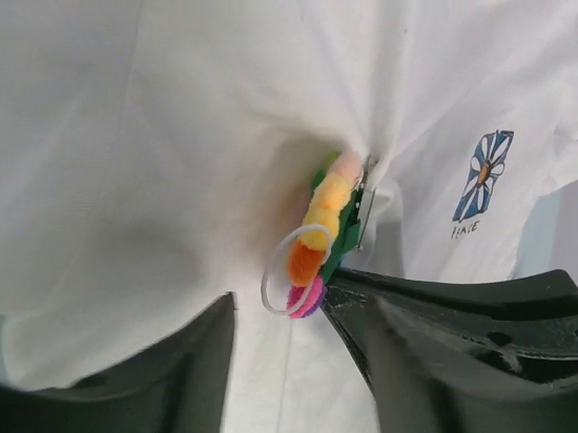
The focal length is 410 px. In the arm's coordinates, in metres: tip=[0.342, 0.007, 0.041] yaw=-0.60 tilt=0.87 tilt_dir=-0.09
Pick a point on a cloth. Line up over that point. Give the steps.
Cloth: at (147, 139)
Where the gripper would land: (246, 275)
Offset right in the image ≈ -0.033 m
Offset up in the image ≈ 0.061 m
Image right, in the arm's axes = (cos(yaw), sin(yaw)) = (cos(-0.60), sin(-0.60)) = (0.825, -0.565)
Image up, in the arm's axes = (-sin(yaw), cos(yaw)) = (0.565, 0.825)
Move = offset right · image right + offset up · image up = -0.033 · (0.825, -0.565) + 0.061 · (0.565, 0.825) = (0.007, 0.069) m
New position = tip + move = (0.342, 0.007) + (0.007, 0.069) = (0.349, 0.076) m
Length of the move = √(0.007² + 0.069²) = 0.069 m
Lined up already (within 0.02 m)? 0.069 ≥ 0.02, so no
